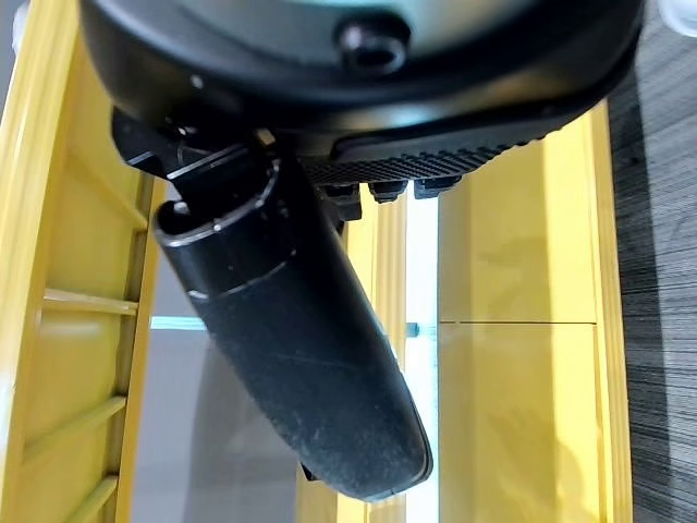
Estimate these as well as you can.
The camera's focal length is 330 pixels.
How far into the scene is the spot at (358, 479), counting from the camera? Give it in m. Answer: 0.09 m.
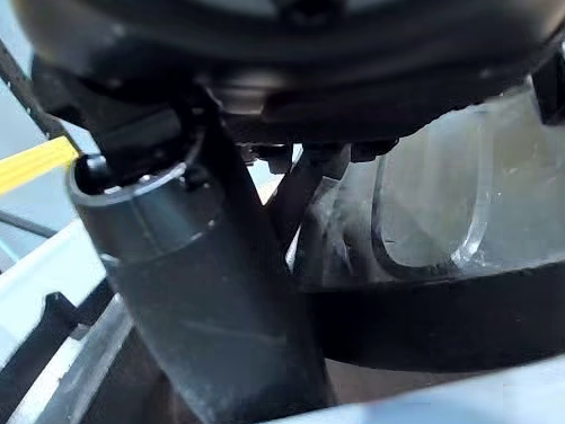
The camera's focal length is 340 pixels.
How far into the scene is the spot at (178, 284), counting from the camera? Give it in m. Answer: 0.06 m.
